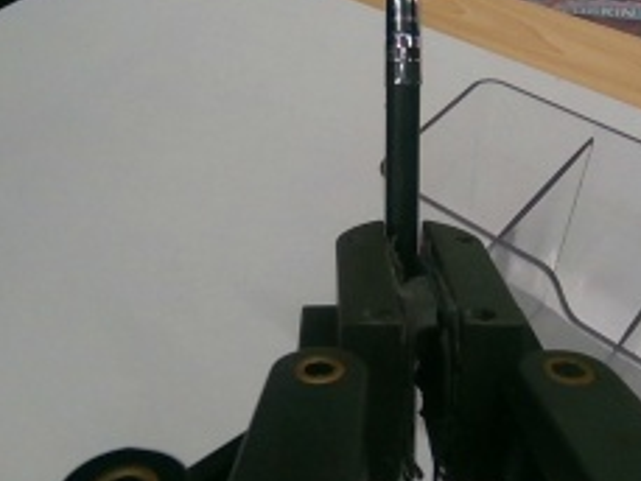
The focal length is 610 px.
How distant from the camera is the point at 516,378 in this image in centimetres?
7.2

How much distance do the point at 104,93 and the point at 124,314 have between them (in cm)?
18.0

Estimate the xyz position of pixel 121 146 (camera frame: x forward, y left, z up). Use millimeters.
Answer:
(369, 119, 56)

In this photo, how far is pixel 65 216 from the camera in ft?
1.10

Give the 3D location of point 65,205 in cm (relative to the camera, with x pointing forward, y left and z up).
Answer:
(34.3, 14.1, 1.9)

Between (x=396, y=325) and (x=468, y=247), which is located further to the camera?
(x=468, y=247)

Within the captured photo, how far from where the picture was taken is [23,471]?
248 mm

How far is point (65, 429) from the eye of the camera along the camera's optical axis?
0.844 ft

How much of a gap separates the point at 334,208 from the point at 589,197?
0.457 ft

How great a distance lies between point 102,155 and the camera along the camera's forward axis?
36.6 cm

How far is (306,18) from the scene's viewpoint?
439mm

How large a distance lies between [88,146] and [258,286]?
0.16 m

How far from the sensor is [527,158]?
8.80 inches

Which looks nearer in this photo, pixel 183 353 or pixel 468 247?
pixel 468 247

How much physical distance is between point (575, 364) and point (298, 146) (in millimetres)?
292

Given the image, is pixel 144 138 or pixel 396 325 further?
pixel 144 138

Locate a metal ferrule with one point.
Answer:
(401, 74)

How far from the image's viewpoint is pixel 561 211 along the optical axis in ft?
0.69
